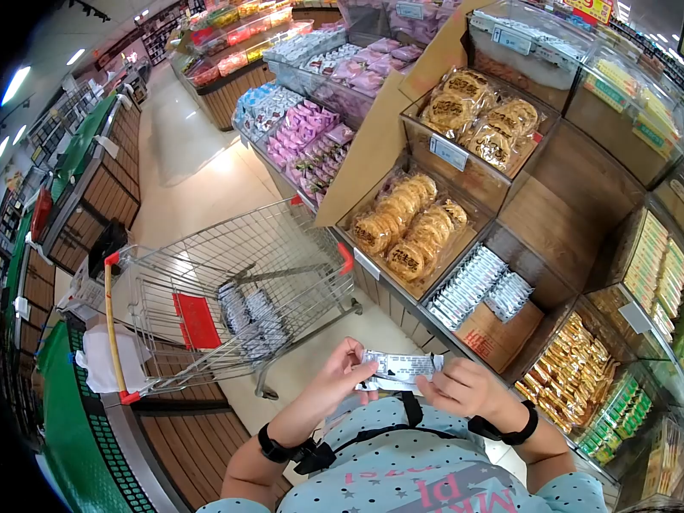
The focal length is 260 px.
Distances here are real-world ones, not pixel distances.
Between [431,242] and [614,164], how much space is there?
55.7cm

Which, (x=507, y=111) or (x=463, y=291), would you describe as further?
(x=463, y=291)

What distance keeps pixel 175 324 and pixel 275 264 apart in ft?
1.67

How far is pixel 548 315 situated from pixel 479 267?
0.27m

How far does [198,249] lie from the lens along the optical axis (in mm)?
860

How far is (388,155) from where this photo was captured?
637mm

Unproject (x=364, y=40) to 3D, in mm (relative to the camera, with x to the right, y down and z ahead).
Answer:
(54, -840, 765)

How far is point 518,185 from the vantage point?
606 mm

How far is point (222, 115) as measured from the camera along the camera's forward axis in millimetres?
2217

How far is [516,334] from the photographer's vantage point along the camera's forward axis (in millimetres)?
585

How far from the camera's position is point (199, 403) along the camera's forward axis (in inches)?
38.14

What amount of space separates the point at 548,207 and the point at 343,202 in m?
0.57

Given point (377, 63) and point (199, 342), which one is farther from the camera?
point (199, 342)

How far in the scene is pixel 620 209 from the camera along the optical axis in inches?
14.87

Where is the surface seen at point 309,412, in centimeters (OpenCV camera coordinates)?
(-4.1, 17.4, 25.6)

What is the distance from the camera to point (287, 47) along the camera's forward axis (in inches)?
30.18

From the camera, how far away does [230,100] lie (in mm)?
2078

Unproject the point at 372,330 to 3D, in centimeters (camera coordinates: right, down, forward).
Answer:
(15.8, 39.6, 135.9)

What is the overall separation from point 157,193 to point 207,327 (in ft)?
6.80

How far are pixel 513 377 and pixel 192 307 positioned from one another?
1.01m
